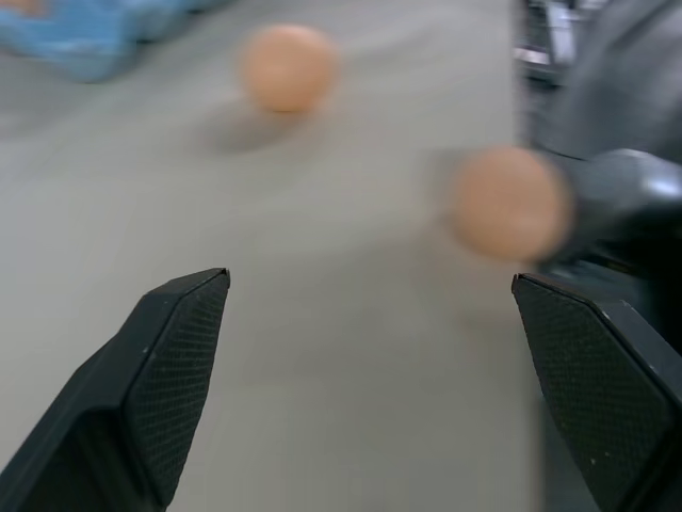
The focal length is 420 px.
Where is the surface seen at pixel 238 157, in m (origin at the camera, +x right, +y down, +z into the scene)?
(-0.048, -0.047, 0.199)

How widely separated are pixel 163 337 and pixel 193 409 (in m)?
0.02

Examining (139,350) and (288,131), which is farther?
(288,131)

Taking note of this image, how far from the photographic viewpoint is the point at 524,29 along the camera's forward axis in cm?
30.7

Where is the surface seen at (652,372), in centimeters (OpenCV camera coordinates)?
(4.5, 1.7, 6.0)

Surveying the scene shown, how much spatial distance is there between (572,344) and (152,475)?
0.244 feet

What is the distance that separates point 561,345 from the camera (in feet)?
0.27

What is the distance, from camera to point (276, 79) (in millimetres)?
198

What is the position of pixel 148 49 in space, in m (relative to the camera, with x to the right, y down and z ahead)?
(-0.114, -0.125, 0.250)

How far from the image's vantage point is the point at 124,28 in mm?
218

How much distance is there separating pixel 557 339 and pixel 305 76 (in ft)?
0.53

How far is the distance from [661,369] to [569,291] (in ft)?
0.07

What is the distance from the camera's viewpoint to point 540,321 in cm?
9.0

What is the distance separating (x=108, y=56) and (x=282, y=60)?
0.304 ft

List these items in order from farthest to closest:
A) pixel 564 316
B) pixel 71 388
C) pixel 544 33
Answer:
pixel 544 33 → pixel 564 316 → pixel 71 388

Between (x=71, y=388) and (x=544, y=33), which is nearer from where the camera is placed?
(x=71, y=388)

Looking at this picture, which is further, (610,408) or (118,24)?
(118,24)

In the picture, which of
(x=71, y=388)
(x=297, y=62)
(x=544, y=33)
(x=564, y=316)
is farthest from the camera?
(x=544, y=33)

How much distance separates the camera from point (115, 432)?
57mm

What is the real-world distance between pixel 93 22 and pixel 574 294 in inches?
9.77

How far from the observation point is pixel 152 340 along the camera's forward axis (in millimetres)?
65

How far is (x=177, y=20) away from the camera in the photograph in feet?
0.82

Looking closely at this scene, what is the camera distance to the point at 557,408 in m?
0.08
